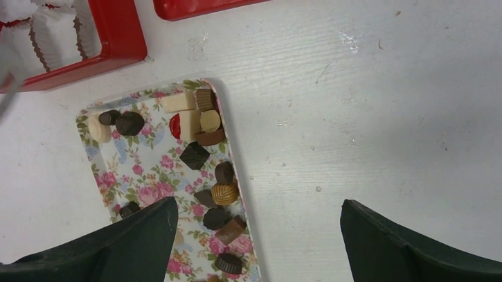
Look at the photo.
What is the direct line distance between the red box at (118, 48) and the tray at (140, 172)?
They're about 16.0 cm apart.

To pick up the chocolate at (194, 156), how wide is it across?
2.6 cm wide.

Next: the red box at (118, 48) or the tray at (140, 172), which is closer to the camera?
The closer one is the red box.

